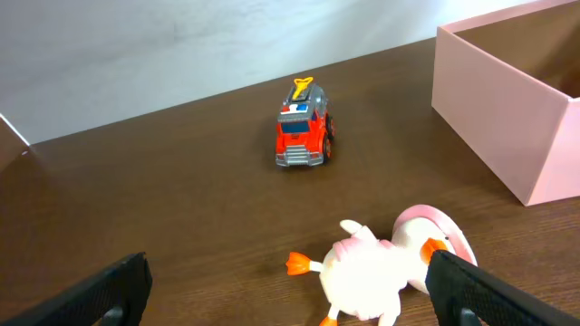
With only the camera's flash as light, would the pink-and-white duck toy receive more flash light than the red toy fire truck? yes
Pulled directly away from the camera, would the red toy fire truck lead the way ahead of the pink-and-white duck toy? yes
